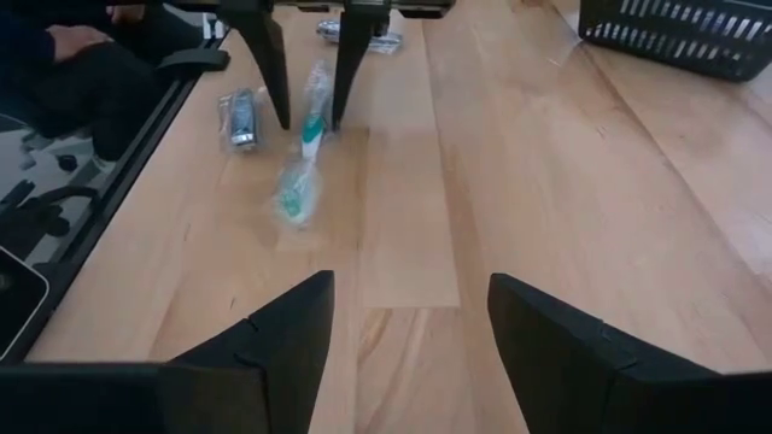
1. How far left/right must the TCP travel to sit in line with the handle near (310, 94) in m?
left: 0.067 m
2. how far do I still have to push forward to be even with the handle near (310, 94)
(Unit: m)
~0.225 m
3. in gripper frame, up/down to the handle near (310, 94) in m?
up: 0.039 m
